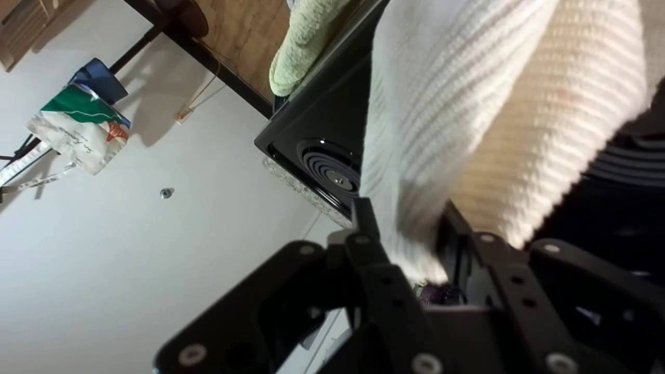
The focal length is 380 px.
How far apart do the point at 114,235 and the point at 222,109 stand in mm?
1000

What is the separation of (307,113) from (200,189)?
198.5cm

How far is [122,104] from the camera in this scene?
7.286 ft

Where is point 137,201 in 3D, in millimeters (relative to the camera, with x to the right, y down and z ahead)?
(-1138, 79, 2201)

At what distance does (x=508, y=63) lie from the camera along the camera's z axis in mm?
145

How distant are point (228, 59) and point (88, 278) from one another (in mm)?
1543

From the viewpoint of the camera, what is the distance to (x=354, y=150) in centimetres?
57.2

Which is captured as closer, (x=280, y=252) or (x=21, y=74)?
(x=280, y=252)

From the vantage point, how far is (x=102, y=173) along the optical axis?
6.998ft

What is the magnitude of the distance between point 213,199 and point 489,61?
94.76 inches

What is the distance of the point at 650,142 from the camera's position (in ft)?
0.951

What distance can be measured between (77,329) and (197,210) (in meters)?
0.866

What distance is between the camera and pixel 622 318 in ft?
0.325

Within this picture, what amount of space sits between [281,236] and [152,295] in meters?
0.839

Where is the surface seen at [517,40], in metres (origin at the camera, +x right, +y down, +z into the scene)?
(0.069, -0.055, 0.143)

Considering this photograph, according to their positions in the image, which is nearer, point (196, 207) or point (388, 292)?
point (388, 292)

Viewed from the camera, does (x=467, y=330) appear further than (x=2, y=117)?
No

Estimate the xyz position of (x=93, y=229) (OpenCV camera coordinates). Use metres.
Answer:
(-1.321, 0.231, 2.087)

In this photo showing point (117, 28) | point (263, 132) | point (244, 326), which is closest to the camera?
point (244, 326)

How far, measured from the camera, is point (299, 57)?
576 mm

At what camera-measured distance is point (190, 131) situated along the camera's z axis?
7.856 feet

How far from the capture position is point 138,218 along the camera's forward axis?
2.195 m

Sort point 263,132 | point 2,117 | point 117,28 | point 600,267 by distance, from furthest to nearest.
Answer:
point 117,28, point 2,117, point 263,132, point 600,267
